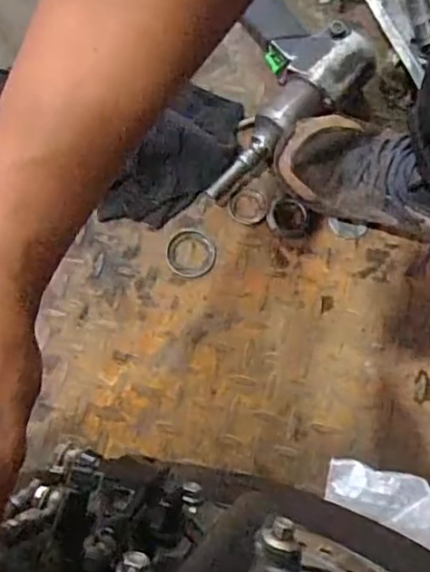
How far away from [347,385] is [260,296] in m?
0.13

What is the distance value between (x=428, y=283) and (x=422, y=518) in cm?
24.0

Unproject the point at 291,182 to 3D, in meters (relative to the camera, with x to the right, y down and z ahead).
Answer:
(0.079, -0.106, 0.586)

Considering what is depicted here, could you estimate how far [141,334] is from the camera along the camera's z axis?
609 mm

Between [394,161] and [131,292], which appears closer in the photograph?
[394,161]

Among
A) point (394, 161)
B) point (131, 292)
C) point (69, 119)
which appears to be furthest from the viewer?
point (131, 292)

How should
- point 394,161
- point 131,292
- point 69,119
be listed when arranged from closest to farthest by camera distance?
point 69,119, point 394,161, point 131,292

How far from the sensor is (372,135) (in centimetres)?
59.8

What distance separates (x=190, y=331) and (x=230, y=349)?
0.05 metres

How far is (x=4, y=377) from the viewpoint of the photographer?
198 mm

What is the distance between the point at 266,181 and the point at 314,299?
5.61 inches

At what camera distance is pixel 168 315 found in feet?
2.01

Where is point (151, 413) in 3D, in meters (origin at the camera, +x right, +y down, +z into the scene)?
(-0.066, 0.131, 0.593)

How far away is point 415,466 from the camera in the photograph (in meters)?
0.60

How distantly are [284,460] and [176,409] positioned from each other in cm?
12.1

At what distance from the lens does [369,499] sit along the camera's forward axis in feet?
1.78

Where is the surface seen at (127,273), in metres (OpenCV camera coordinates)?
(-0.095, -0.014, 0.619)

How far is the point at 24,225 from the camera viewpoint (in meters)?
0.20

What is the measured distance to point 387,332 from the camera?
62.3 cm

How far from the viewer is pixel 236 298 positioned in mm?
623

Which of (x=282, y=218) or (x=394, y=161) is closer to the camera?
(x=394, y=161)

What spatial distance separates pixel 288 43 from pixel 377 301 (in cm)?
30.1

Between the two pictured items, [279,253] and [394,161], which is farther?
[279,253]
